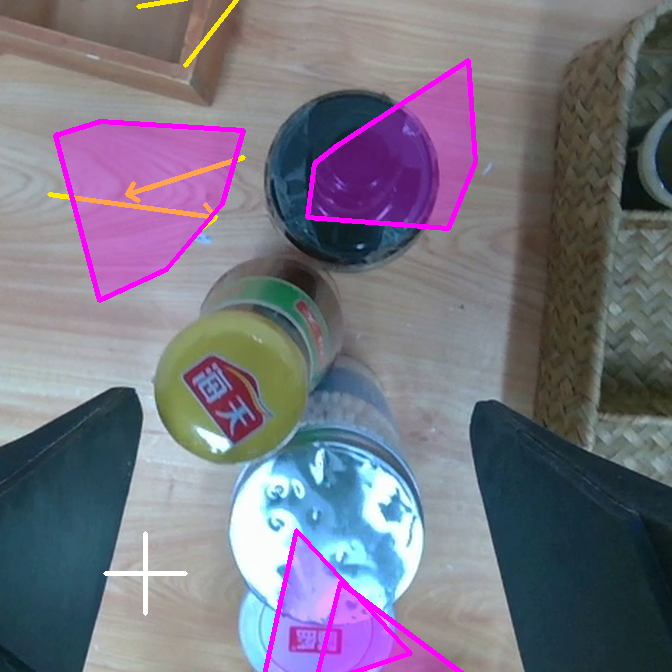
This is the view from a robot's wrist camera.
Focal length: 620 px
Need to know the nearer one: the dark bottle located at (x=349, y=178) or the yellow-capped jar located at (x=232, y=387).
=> yellow-capped jar
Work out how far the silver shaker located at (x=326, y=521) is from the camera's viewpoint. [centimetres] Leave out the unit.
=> 17.5
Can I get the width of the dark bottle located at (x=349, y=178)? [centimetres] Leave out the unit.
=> 5.6
